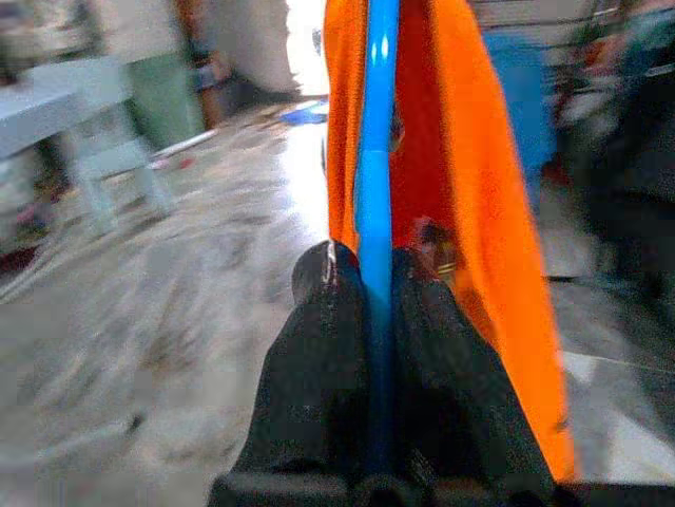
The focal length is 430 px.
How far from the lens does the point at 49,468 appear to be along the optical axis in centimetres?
91.2

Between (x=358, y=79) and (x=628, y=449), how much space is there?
3.447ft

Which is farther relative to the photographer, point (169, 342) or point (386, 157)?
point (169, 342)

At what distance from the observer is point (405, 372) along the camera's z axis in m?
0.066

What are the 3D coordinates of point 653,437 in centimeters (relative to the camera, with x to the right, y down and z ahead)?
(64.4, 39.2, 87.5)

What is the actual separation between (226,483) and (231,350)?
1.151 metres

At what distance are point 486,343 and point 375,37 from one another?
0.071 meters

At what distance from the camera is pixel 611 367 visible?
1.017 metres

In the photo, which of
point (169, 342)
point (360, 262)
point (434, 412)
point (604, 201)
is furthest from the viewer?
point (169, 342)

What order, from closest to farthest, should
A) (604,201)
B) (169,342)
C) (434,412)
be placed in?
(434,412), (604,201), (169,342)

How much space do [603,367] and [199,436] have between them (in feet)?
3.137

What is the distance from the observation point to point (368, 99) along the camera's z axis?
9.8cm

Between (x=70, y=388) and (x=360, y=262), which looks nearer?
(x=360, y=262)

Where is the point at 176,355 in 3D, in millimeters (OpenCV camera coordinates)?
(-438, 295, 1153)

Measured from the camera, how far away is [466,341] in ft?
0.217

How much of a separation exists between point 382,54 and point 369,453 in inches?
3.26

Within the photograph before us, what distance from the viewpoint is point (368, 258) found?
0.086 meters

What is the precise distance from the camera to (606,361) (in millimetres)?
1033

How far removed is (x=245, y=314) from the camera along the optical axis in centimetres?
127.0

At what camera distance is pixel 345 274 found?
0.082 m

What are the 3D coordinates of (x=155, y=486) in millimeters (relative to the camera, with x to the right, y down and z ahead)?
(-374, 490, 868)

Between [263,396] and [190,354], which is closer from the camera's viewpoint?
[263,396]

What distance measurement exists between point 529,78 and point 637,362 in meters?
0.718
